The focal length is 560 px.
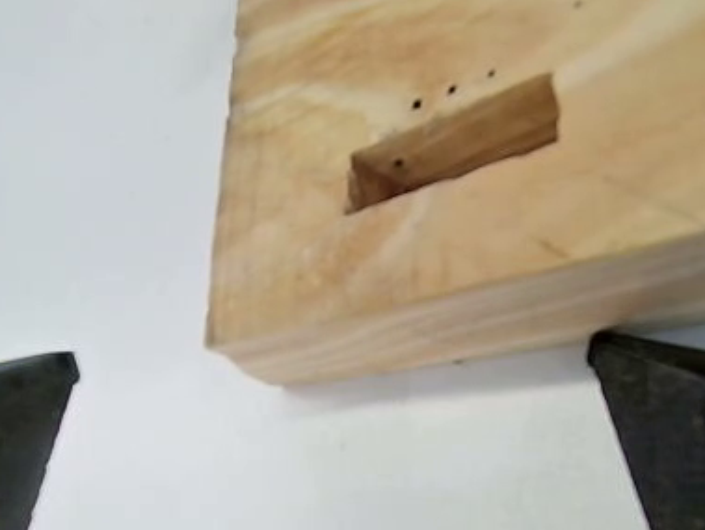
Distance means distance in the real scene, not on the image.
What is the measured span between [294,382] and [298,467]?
0.064 ft

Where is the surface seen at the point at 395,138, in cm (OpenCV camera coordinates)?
(0.8, -2.3, 11.0)

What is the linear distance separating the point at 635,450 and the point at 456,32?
79 millimetres

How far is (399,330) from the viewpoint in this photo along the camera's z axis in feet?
0.333

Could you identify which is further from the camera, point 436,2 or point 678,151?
point 436,2

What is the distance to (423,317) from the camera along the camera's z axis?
9.7 centimetres

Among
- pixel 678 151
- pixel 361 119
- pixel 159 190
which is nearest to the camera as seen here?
pixel 678 151

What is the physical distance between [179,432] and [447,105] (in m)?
0.105

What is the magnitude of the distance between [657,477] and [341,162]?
0.245 ft

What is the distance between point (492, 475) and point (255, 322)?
5.3 centimetres

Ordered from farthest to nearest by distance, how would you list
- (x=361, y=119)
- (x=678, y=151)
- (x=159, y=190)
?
1. (x=159, y=190)
2. (x=361, y=119)
3. (x=678, y=151)

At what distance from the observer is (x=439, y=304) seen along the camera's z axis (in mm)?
93

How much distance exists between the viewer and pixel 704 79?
0.278 ft

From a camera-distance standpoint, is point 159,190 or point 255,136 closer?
point 255,136

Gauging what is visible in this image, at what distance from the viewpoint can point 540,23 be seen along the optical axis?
10.4cm

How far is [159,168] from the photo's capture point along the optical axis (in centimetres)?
19.6

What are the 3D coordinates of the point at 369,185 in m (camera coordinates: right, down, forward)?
(0.003, -0.016, 0.115)

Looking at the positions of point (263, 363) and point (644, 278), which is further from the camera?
point (263, 363)

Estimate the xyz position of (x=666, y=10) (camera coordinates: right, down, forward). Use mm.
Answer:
(46, -37, 93)

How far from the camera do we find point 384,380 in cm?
12.0

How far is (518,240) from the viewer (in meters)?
0.087

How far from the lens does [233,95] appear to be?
0.462 ft
